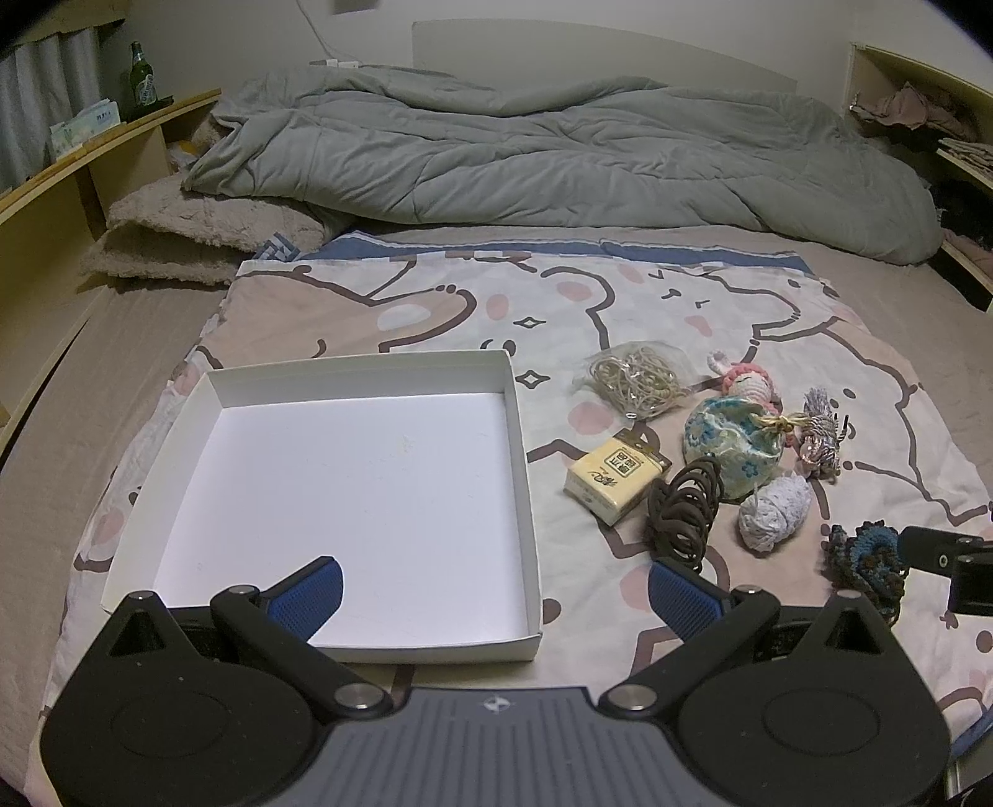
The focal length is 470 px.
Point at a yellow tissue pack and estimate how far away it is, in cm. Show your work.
Location: (615, 475)
Edge pixels: (591, 451), (640, 498)
Apparent size = √((640 − 591)² + (498 − 451)²) = 68 px
Real size ≈ 5.4 cm
Distance from the camera = focal length × real size ÷ apparent size = 470 × 5.4 ÷ 68 = 37.3 cm
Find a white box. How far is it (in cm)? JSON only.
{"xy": [391, 464], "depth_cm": 38.9}
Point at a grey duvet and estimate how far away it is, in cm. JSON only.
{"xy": [388, 144], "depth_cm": 67.0}
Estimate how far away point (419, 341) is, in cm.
51.0
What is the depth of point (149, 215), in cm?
52.9
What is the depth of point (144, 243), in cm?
58.3
